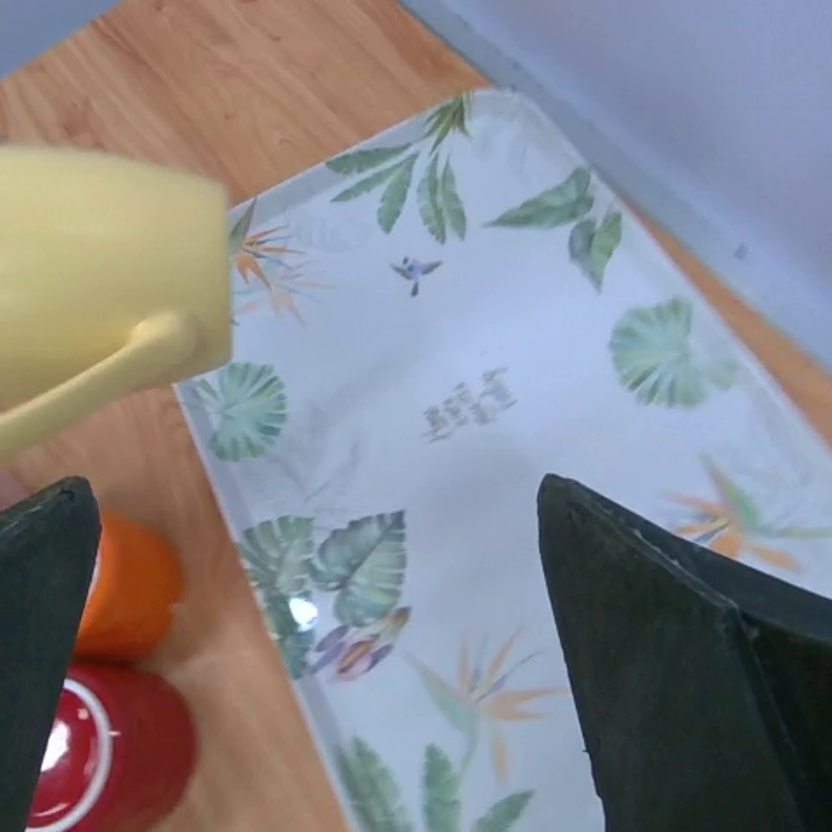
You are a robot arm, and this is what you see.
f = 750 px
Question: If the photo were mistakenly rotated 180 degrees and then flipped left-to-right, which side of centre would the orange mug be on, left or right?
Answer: left

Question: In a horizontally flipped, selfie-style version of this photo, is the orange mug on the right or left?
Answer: right

